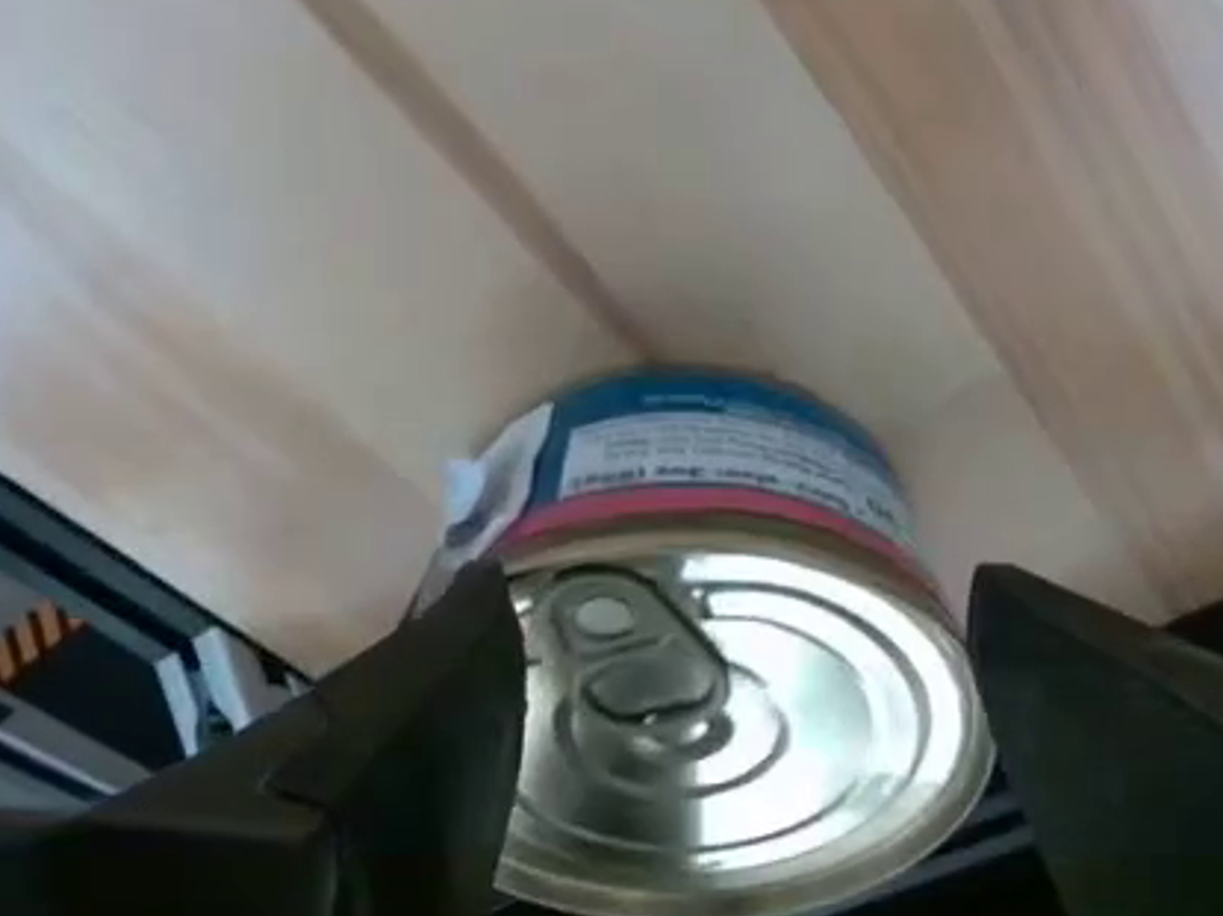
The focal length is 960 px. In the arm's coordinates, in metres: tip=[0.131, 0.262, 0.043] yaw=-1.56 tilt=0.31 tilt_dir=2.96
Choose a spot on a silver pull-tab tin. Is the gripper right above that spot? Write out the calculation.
Silver pull-tab tin: pixel (732, 708)
Where the gripper would land: (763, 599)
Gap right in the image ≈ -0.003 m
Gap up in the image ≈ -0.018 m
Image right, in the arm's axes = (cos(yaw), sin(yaw)) = (cos(-1.56), sin(-1.56)) = (0.011, -1.000)
Image up, in the arm's axes = (-sin(yaw), cos(yaw)) = (1.000, 0.011)
Move = gap right × image right + gap up × image up = -0.003 × (0.011, -1.000) + (-0.018) × (1.000, 0.011) = (-0.018, 0.003) m
Target = tip + move = (0.131, 0.262) + (-0.018, 0.003) = (0.113, 0.265) m
Length of the move = √((-0.018)² + 0.003²) = 0.018 m
Lined up (within 0.02 m)? 0.018 < 0.02, so yes
